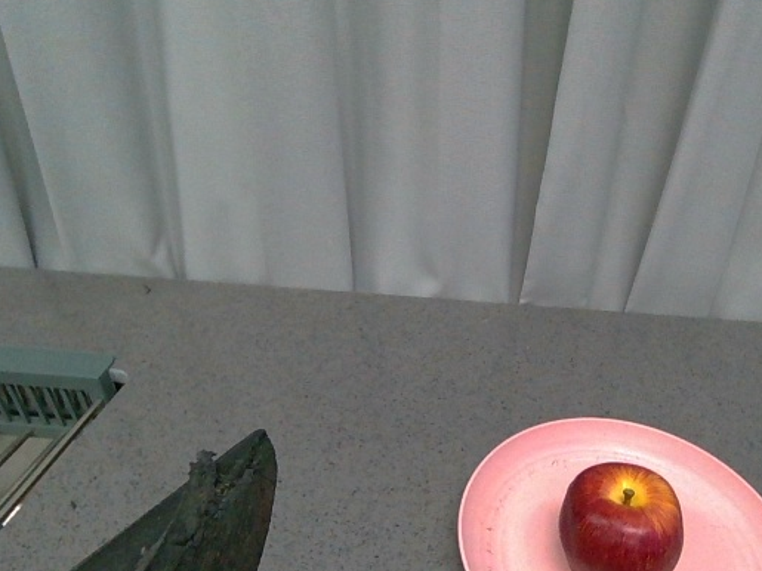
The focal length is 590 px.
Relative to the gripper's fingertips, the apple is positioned 87 mm right, 200 mm down and 178 mm forward.
